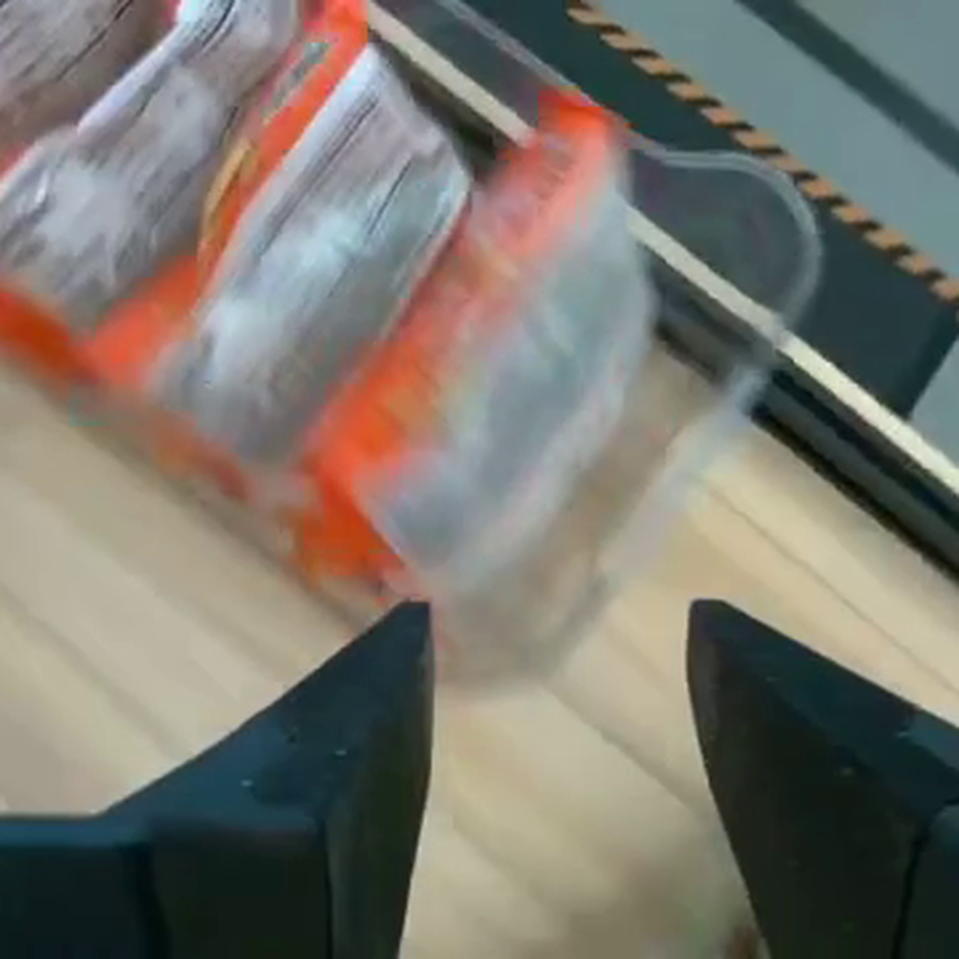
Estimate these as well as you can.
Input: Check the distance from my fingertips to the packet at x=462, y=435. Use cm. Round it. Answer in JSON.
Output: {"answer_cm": 12}
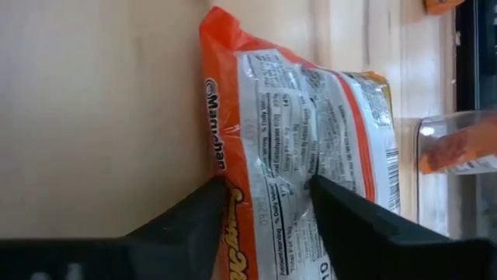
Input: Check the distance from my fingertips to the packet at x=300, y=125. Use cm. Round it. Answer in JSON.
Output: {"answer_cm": 3}
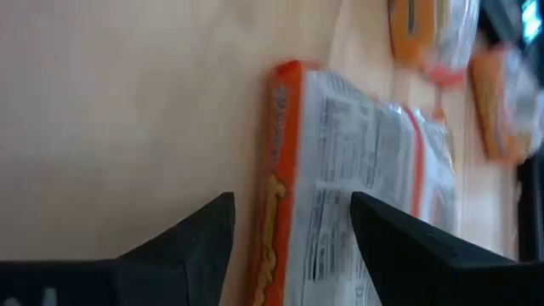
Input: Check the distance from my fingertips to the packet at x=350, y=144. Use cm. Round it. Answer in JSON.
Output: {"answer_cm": 3}
